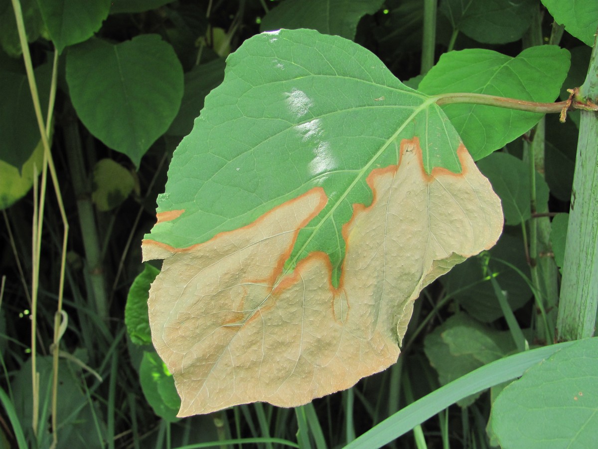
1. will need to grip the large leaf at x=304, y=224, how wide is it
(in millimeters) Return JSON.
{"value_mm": 85}
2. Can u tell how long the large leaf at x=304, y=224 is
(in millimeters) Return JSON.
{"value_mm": 120}
